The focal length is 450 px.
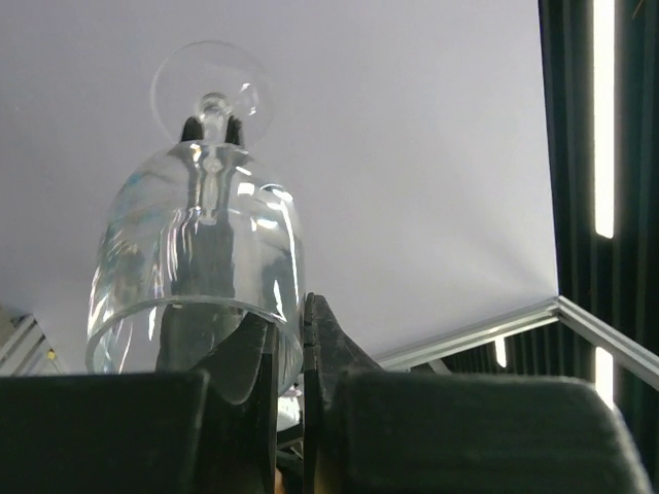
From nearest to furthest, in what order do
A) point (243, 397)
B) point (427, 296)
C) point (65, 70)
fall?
point (243, 397) → point (65, 70) → point (427, 296)

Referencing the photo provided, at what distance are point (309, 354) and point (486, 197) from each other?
0.76 metres

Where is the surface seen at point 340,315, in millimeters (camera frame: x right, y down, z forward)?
(18, 125, 815)

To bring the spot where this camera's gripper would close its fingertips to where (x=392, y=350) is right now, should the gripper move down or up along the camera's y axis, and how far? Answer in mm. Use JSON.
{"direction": "down", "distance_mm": 180}

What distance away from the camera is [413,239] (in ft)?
2.60

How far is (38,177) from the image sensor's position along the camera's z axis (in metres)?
0.62

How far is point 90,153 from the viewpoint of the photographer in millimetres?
630

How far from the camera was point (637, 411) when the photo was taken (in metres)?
2.74

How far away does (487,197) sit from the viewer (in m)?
0.80

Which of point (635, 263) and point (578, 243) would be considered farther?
point (578, 243)

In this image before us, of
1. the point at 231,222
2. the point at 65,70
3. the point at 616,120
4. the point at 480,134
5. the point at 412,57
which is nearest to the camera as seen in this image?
the point at 231,222

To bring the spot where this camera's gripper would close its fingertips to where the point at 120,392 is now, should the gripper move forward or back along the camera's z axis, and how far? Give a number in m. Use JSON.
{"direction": "back", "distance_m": 0.116}

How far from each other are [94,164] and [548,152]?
2.432ft

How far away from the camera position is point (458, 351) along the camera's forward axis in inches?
34.51

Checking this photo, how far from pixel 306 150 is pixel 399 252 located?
0.804 feet

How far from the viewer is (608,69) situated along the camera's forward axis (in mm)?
2008

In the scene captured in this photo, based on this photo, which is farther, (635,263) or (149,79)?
(635,263)

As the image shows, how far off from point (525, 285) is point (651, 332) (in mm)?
1826

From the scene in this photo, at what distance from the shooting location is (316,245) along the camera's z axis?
759 mm

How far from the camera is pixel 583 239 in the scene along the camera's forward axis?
2.46 m

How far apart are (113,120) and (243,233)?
58.2cm

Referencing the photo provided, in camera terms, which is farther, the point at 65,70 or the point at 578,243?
the point at 578,243

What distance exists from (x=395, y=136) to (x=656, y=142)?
1.73 meters

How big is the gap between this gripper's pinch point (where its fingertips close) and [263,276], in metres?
0.01

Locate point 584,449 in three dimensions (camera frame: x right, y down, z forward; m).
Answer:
(0.017, 0.014, 0.032)

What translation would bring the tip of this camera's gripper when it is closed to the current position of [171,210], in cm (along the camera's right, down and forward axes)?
(-4.0, -3.1, 0.1)

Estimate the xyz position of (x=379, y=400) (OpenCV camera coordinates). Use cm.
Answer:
(0.4, 1.2, 3.4)
